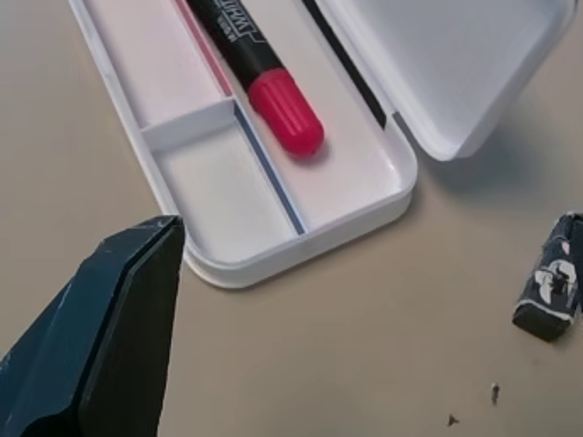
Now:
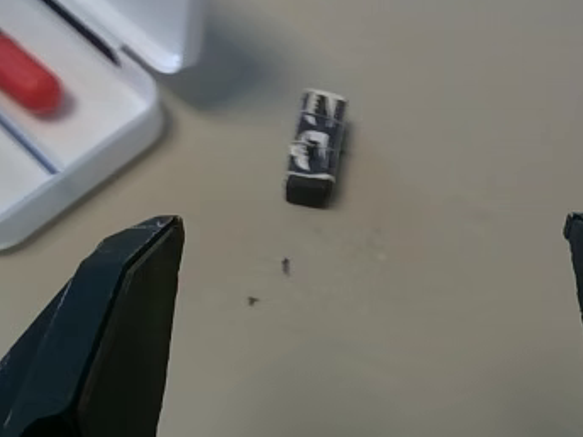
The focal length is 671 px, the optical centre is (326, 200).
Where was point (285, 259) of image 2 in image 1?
[496, 387]
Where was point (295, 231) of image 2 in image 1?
[515, 358]
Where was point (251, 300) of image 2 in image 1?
[452, 420]
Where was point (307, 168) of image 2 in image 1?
[548, 301]
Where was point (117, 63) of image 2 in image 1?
[383, 127]
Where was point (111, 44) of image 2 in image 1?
[383, 108]
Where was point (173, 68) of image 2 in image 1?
[445, 156]
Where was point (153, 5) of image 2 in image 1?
[444, 90]
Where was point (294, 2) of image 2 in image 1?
[573, 104]
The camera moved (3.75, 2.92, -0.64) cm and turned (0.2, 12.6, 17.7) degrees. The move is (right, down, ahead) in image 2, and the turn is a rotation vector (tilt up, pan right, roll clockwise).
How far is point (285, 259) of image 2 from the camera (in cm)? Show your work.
In image 1: (496, 387)
Lens distortion: small
Corrected for the turn = (496, 387) rotated by (-0.2, -12.6, -17.7) degrees = (394, 346)
Parallax in x = 394 - 285 = 109 px
Pixels from centre = 394 - 326 = 68 px
Depth = (focal length * move right - pixels from centre * move ahead) / parallax = (671 * 3.75 - 68 * (-0.64)) / 109 = (2516.25 - (-43.52)) / 109 = 2559.77 / 109 = 23.5 cm
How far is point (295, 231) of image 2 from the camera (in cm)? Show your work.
In image 1: (515, 358)
Lens distortion: small
Corrected for the turn = (515, 358) rotated by (-0.2, -12.6, -17.7) degrees = (402, 313)
Parallax in x = 402 - 295 = 107 px
Pixels from centre = 402 - 326 = 76 px
Depth = (focal length * move right - pixels from centre * move ahead) / parallax = (671 * 3.75 - 76 * (-0.64)) / 107 = (2516.25 - (-48.64)) / 107 = 2564.89 / 107 = 24.0 cm
